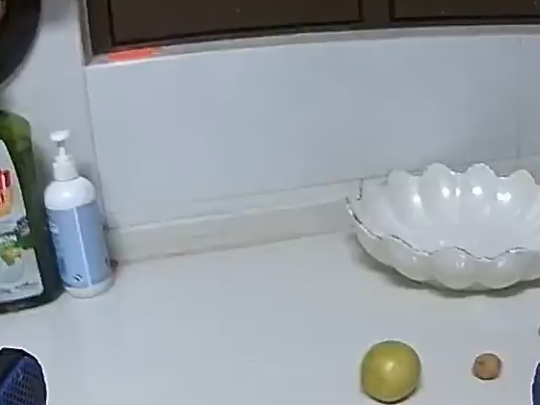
Q1. need distance the white scalloped bowl at 464,231 to the yellow-green fruit at 389,370
A1. About 347 millimeters

Q2. For my lab report, what is the width of the yellow-green fruit at 389,370?
A2. About 47 millimeters

Q3. Would you say the white scalloped bowl or the yellow-green fruit at 389,370 is farther from the camera?
A3. The white scalloped bowl

